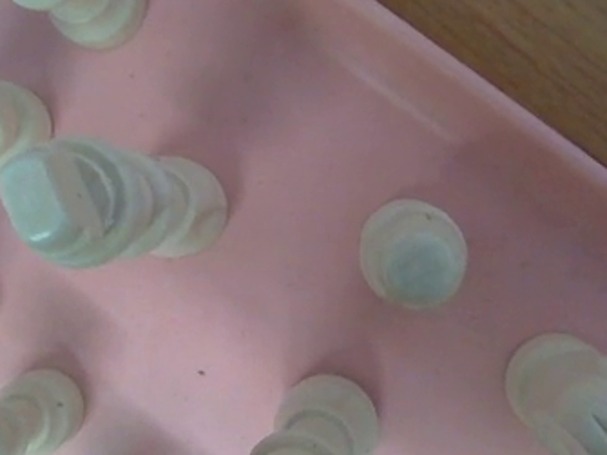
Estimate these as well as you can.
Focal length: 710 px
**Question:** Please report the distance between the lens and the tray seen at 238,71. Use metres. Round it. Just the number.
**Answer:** 0.13

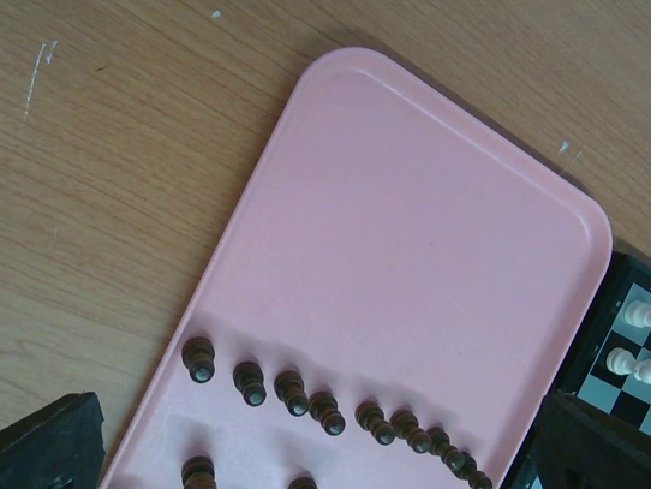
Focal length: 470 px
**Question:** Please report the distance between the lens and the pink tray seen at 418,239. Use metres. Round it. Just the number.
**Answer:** 0.26

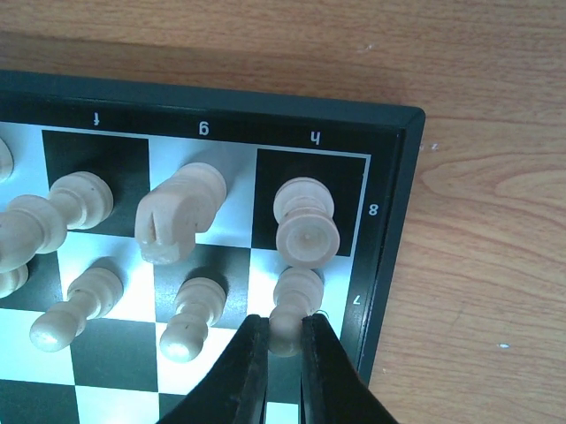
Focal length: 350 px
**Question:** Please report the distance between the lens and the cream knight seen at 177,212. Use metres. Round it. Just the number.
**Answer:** 0.07

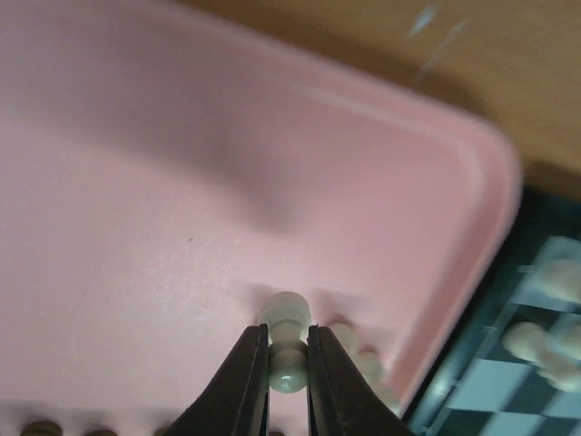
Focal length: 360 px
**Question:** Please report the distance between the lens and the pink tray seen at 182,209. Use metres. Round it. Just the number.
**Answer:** 0.12

